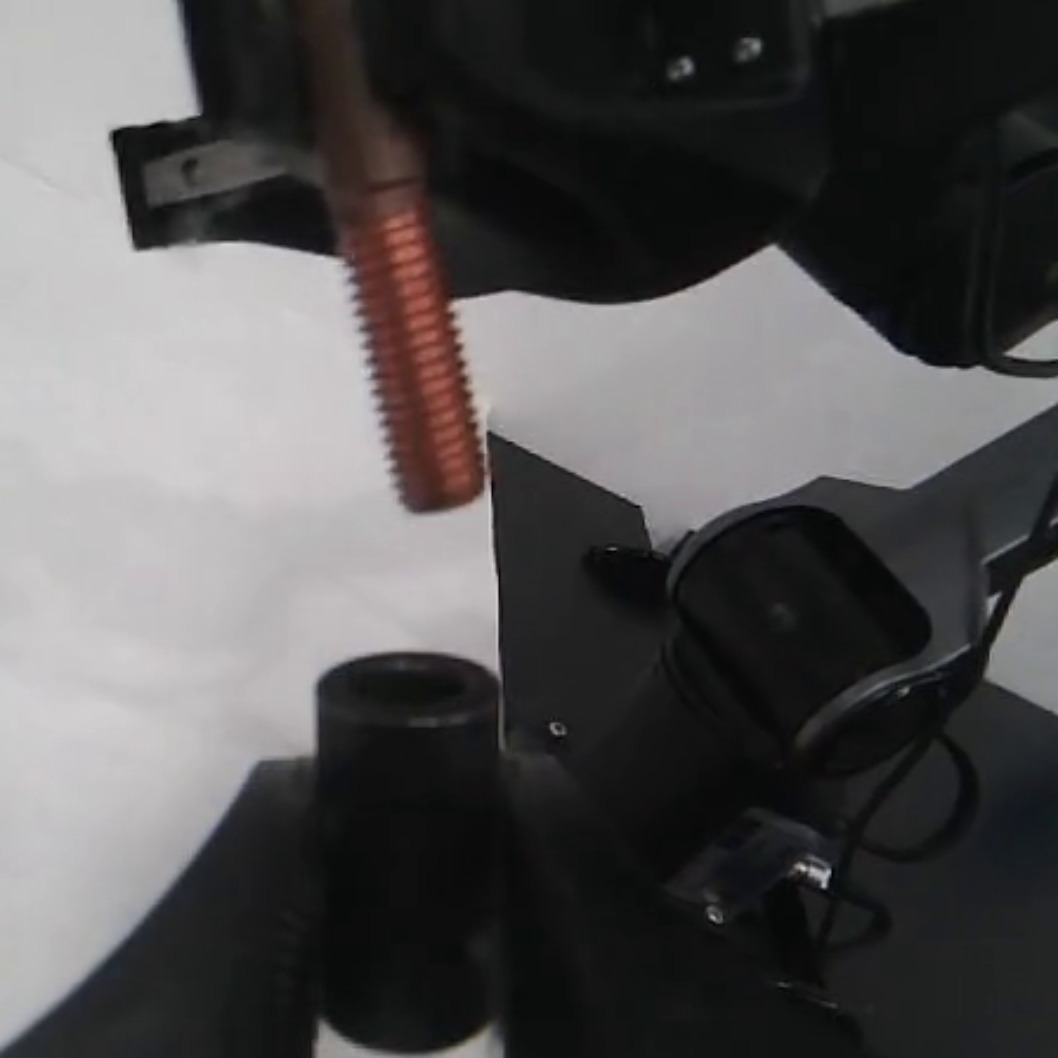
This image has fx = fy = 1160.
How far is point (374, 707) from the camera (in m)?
0.10
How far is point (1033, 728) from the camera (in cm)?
80.5
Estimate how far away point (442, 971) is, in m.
0.10
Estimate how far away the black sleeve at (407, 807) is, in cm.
10.4
